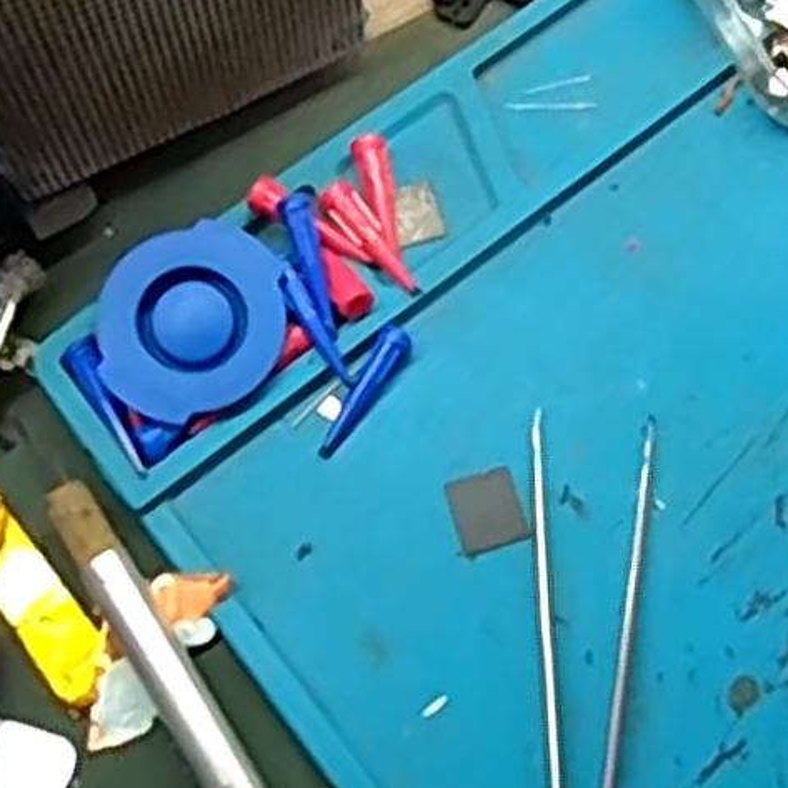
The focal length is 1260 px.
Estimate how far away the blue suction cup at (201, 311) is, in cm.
24.1
